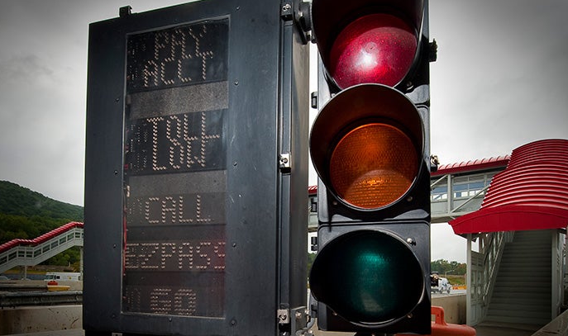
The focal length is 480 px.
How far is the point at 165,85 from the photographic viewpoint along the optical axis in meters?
2.04

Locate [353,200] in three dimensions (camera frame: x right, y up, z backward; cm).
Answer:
(20, -9, -135)

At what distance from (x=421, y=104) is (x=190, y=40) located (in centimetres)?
109

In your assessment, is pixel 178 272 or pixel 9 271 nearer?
pixel 178 272

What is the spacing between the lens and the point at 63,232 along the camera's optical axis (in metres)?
11.7

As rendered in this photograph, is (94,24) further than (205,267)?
Yes

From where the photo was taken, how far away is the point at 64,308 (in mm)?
6375

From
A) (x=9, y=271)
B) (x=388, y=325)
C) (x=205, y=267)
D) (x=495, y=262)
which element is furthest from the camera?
(x=495, y=262)

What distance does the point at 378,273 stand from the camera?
1308 mm

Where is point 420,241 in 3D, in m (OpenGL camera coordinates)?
(0.36, -0.19, -1.26)

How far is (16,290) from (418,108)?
43.4 ft

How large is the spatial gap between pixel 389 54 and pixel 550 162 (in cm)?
1292

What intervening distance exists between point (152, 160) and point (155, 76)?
0.37 metres

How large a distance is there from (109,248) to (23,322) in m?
4.83

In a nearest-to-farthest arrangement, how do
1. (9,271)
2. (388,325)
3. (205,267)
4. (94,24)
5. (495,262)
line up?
1. (388,325)
2. (205,267)
3. (94,24)
4. (9,271)
5. (495,262)

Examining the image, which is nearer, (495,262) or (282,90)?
(282,90)

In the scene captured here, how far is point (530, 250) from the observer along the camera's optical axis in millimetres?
16378

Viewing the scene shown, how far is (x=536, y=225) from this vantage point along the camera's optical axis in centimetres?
982

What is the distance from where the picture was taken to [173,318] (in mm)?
1887

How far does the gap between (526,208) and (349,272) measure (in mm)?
9870

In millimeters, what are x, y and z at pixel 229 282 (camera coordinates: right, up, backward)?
(-208, -438, -1827)

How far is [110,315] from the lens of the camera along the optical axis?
2017 mm

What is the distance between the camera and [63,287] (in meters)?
12.9
